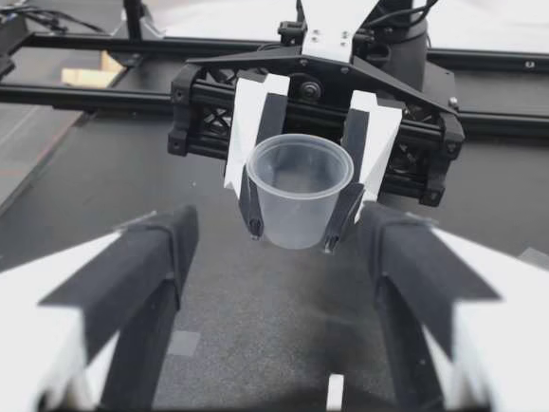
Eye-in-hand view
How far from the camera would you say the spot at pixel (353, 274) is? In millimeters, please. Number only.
476
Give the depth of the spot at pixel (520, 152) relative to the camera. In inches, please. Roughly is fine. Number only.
25
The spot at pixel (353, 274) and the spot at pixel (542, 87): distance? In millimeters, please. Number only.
444
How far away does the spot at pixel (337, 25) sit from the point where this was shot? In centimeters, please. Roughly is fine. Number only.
32
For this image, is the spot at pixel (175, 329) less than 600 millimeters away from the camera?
Yes
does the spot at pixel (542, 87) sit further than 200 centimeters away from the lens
No
